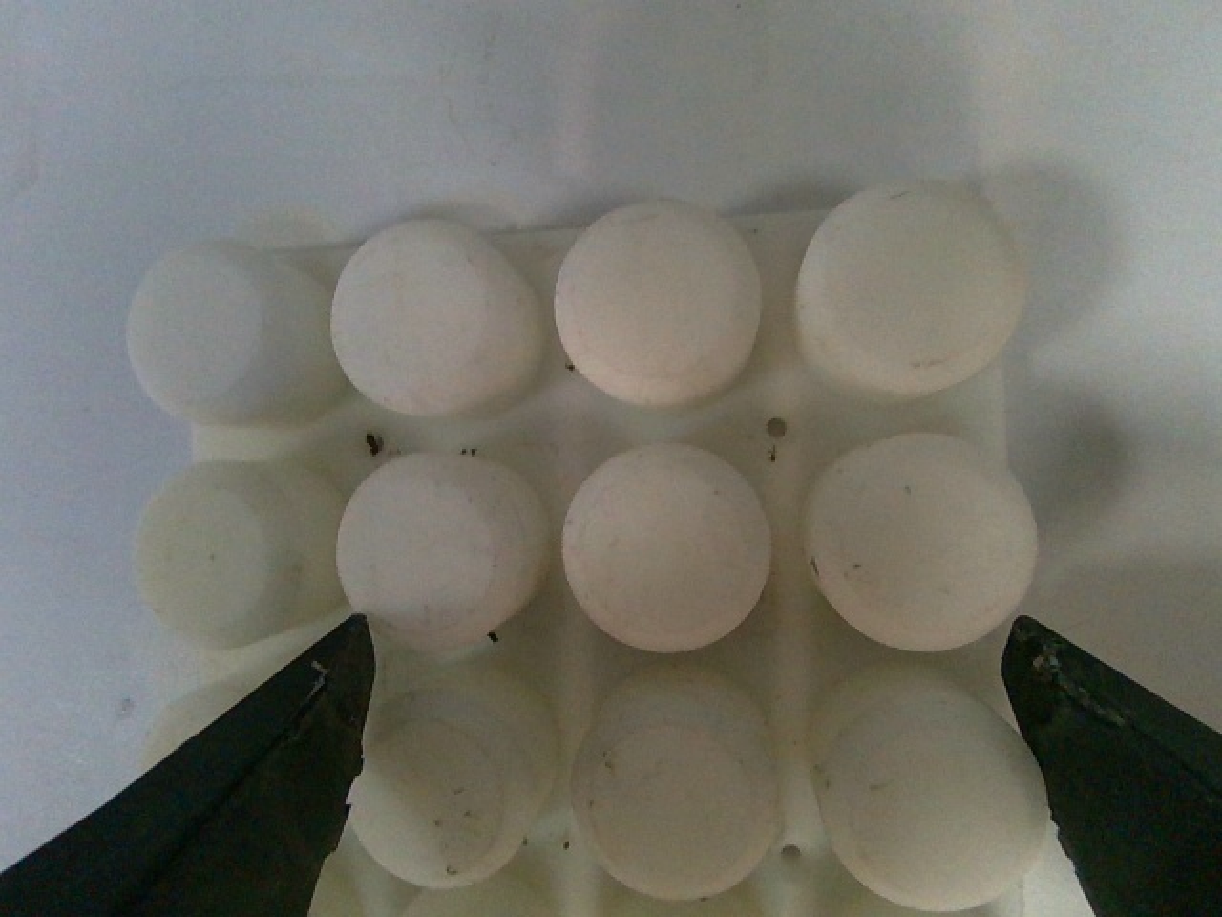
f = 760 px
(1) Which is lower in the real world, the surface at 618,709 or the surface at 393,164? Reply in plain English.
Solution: The surface at 393,164 is lower.
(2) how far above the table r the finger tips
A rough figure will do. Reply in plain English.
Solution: The tips are 2 cm up.
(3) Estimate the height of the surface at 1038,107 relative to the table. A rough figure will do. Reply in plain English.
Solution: Its height is 0 cm.
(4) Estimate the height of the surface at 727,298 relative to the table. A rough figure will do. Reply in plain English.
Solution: It's 3 cm up.
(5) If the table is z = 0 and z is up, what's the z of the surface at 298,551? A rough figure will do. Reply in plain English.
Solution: It's 3 cm up.
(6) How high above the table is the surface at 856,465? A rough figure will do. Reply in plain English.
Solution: Its height is 3 cm.
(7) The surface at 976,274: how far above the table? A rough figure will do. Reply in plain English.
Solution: It's 3 cm up.
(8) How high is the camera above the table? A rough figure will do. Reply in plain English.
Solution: The camera is at 12 cm.
